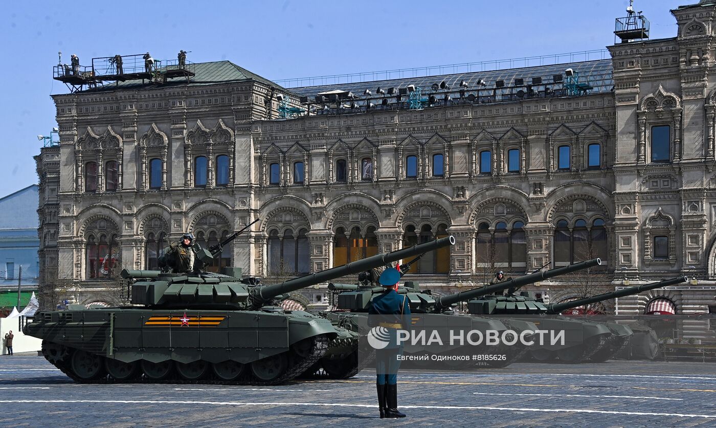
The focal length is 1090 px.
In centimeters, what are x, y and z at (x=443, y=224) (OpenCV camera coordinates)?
(458, 55, 5822)

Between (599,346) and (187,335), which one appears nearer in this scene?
(187,335)

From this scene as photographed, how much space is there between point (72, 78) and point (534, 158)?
28.8 m

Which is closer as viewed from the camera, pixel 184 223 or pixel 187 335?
pixel 187 335

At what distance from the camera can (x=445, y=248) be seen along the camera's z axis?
5891 centimetres

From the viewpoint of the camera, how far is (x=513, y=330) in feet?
106

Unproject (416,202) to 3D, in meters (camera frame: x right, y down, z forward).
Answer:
(3.12, -0.63, 58.53)

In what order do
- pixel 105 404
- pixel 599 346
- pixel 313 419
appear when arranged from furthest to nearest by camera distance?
pixel 599 346
pixel 105 404
pixel 313 419

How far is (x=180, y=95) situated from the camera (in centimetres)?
6338

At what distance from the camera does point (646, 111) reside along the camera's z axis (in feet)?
175

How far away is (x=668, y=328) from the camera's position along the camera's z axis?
35.0 meters

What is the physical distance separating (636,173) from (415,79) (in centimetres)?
2008

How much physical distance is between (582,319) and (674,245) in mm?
19975

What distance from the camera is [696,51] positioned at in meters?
52.3

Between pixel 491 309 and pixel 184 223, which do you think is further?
pixel 184 223

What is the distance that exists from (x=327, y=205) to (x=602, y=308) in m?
16.0

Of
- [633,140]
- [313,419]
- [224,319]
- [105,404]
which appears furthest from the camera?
[633,140]

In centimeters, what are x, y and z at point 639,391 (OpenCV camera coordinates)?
(497, 315, 1927)

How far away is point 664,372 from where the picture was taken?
27.8m

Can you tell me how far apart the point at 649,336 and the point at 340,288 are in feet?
33.8

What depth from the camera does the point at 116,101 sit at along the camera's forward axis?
213 ft

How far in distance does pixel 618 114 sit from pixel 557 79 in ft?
21.1

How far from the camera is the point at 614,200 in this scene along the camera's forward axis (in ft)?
176
